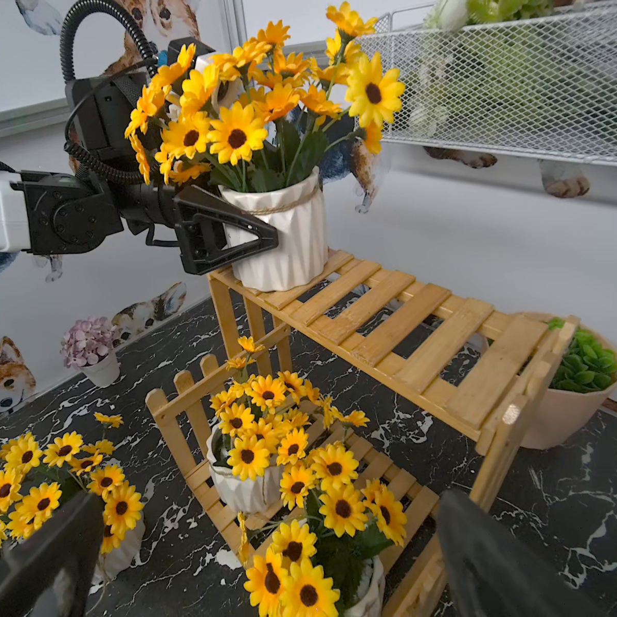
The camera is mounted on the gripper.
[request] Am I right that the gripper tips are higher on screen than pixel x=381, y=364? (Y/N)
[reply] N.
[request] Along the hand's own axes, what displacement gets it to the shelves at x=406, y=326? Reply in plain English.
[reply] It's 94 millimetres right, 29 millimetres down and 153 millimetres forward.
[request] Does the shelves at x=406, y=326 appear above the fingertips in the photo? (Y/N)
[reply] Y.
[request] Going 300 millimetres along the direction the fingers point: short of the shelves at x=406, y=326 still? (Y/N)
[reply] N.
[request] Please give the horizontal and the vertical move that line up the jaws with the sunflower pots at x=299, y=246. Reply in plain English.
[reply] Move 22 millimetres right and 5 millimetres up.
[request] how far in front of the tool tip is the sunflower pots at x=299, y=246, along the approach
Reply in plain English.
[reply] Approximately 219 millimetres.
